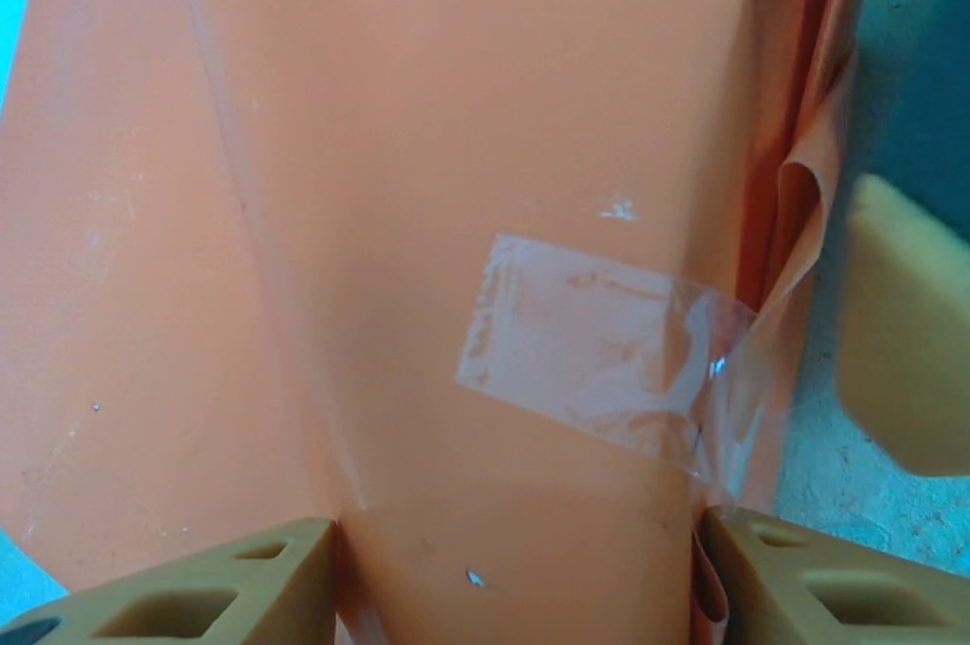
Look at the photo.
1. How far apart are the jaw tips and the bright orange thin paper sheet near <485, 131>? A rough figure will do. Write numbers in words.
fifty-eight millimetres
